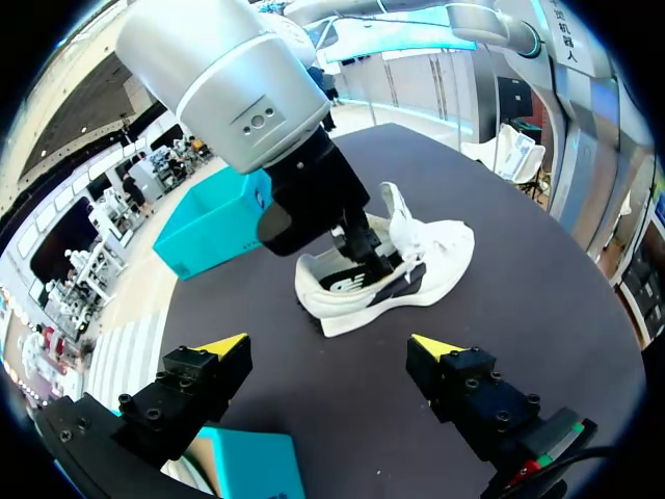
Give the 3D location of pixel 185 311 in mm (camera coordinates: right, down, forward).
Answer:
(-350, 137, 437)

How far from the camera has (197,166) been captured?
5.59m

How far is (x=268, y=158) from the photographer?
0.431ft

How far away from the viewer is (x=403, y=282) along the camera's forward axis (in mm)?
269

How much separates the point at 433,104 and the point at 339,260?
168.30 inches

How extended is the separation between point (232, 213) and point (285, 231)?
0.31 meters

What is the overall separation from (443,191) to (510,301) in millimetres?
313

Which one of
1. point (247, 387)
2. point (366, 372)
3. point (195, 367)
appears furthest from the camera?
point (247, 387)

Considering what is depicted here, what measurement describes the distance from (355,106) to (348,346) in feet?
22.18

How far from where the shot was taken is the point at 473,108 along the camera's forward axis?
4.371 ft

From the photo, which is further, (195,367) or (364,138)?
(364,138)

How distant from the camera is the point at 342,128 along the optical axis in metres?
3.84

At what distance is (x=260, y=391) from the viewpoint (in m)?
0.27

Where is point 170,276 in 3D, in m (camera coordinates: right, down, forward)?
(-1.853, 0.246, 2.067)

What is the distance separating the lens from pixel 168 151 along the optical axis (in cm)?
492.8

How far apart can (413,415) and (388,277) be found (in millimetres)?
180

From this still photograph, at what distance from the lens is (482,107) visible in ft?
4.10

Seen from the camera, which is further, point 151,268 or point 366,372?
point 151,268

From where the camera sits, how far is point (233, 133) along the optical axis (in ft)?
0.37

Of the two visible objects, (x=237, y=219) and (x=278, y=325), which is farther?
(x=237, y=219)

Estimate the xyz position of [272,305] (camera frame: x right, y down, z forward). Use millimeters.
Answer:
(-104, 91, 383)

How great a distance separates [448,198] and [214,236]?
0.55 m

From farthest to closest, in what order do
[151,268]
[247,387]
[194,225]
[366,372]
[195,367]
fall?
1. [151,268]
2. [194,225]
3. [247,387]
4. [366,372]
5. [195,367]
